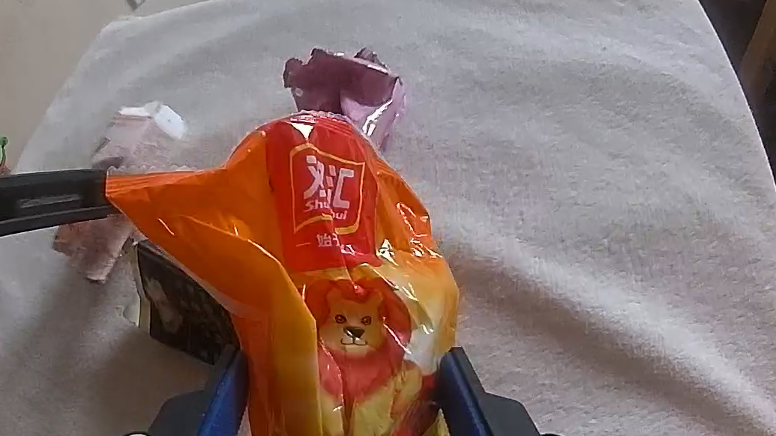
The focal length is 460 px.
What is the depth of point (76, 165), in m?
0.296
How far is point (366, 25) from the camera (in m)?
0.276
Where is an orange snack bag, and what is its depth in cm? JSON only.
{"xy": [310, 239], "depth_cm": 11.1}
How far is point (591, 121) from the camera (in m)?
0.204
